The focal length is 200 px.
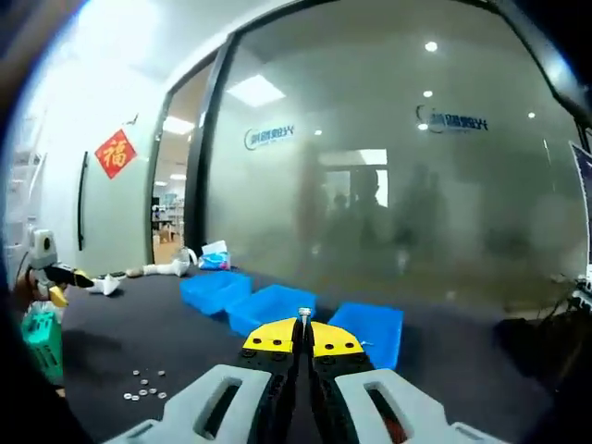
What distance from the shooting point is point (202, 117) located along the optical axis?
0.824 m

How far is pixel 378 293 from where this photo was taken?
0.520m

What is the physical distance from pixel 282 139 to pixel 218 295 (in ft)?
1.793

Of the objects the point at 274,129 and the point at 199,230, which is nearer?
the point at 274,129

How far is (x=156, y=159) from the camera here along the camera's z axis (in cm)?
133.2

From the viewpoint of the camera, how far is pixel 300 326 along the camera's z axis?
10.2cm

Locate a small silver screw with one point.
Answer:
[304, 314]

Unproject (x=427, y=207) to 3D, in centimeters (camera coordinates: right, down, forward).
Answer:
(32.4, -5.4, 44.7)

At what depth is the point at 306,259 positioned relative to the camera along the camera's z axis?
62.4cm

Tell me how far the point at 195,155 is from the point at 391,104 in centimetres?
89.9

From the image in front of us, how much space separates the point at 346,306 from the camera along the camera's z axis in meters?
0.353

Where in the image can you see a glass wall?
(398, 166)

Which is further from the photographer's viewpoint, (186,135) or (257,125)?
(186,135)

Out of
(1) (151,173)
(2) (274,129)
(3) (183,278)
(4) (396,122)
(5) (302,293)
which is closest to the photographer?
(5) (302,293)

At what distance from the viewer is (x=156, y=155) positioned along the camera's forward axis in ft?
4.343

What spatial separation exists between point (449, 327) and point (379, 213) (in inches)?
13.78

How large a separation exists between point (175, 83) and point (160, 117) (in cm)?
37.1

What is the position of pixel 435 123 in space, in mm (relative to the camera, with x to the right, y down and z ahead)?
(371, -299, 410)

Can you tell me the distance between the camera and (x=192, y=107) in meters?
1.095
